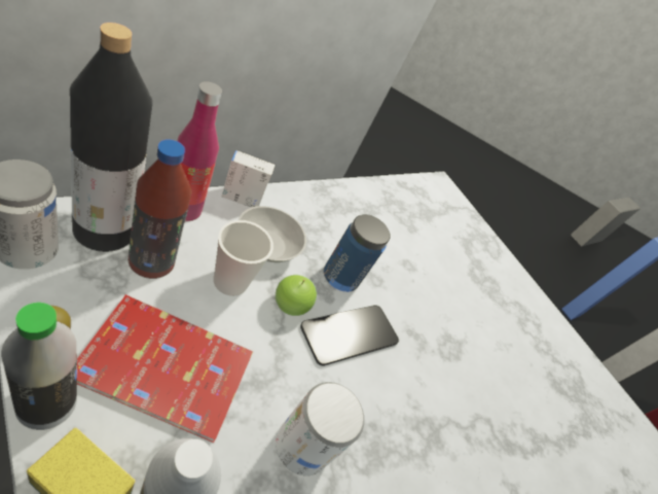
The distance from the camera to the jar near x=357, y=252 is 71.7 cm.
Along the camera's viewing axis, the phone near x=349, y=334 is 72.6 cm out.
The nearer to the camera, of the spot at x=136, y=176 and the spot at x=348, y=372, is the spot at x=136, y=176.
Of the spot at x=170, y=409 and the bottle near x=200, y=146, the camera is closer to the spot at x=170, y=409.
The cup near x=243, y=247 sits 70.5 cm from the camera.
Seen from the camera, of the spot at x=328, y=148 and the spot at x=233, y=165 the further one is the spot at x=328, y=148.
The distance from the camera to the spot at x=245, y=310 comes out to 69.3 cm.
